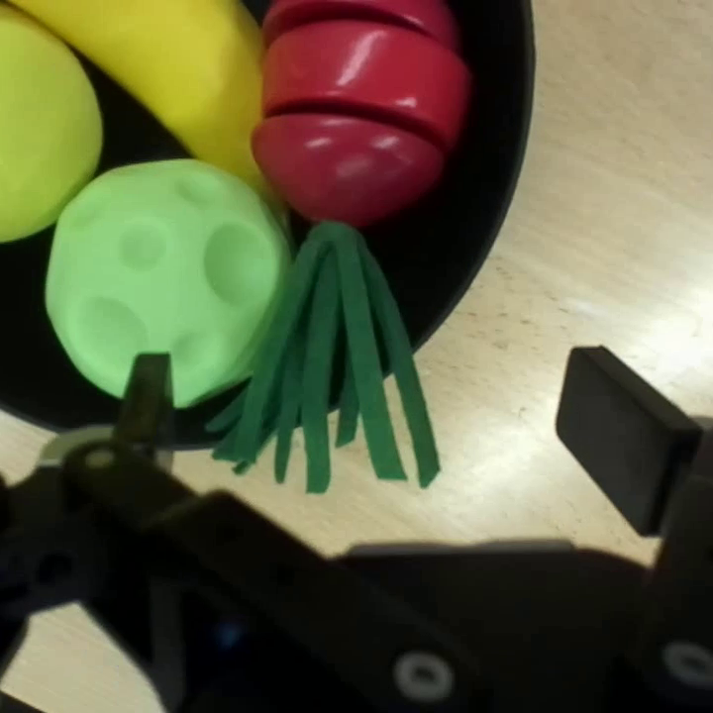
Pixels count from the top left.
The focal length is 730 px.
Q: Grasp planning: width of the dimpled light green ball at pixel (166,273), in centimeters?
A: 5.5 cm or so.
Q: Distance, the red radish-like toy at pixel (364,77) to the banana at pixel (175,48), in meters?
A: ~0.047 m
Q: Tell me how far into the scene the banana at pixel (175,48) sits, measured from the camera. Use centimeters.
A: Around 17.4 cm.
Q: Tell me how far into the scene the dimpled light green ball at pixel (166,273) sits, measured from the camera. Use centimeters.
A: About 16.4 cm.
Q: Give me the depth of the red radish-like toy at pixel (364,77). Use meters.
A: The red radish-like toy at pixel (364,77) sits about 0.162 m away.
